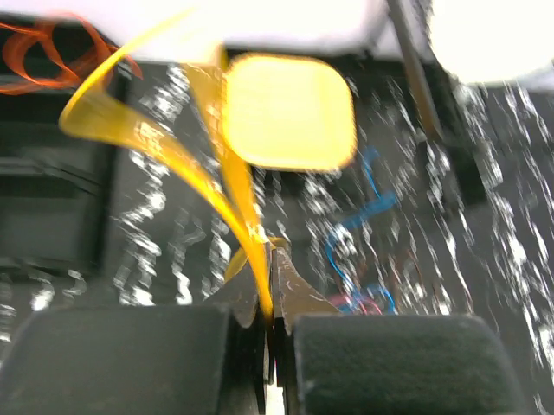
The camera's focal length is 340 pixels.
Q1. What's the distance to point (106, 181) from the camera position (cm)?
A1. 49.7

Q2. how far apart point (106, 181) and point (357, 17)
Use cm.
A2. 46.1

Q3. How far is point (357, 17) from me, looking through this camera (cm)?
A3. 52.4

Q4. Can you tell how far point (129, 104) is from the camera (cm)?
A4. 54.8

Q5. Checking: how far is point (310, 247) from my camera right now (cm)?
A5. 51.5

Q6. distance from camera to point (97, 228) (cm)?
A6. 46.6

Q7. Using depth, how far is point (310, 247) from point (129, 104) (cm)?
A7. 37.4

